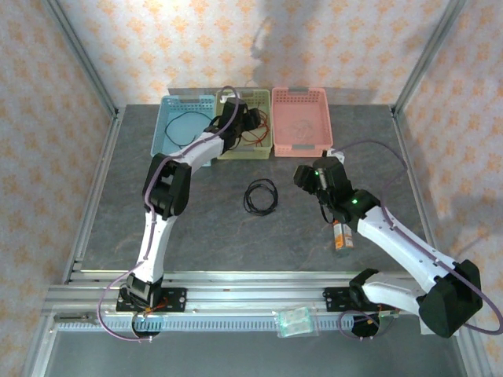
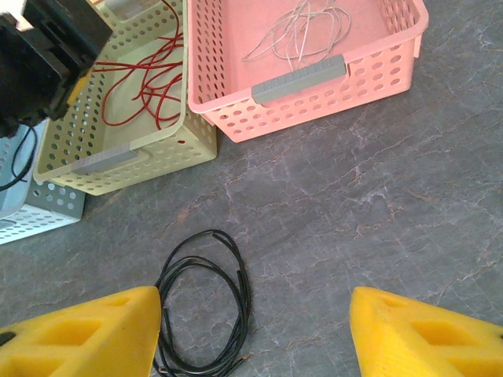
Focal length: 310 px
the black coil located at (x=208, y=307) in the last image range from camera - 297 mm
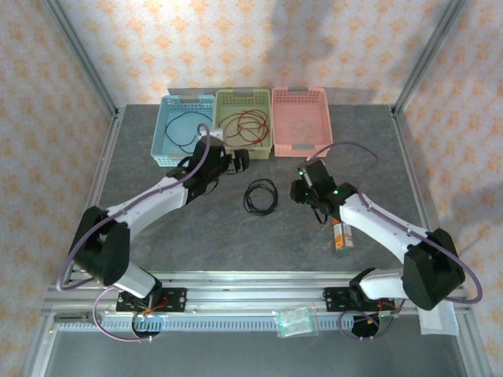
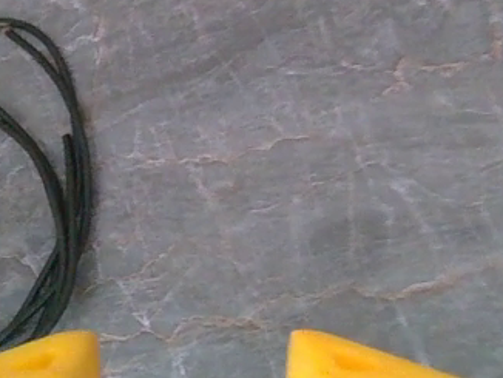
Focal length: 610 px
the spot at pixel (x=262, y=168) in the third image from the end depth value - 332 mm
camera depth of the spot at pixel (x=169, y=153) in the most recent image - 210 mm
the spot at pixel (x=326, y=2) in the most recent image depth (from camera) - 207 mm
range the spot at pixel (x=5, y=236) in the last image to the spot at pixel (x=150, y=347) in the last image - 67 mm
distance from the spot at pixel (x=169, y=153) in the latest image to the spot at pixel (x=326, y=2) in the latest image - 76 mm
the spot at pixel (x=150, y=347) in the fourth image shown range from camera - 205 mm
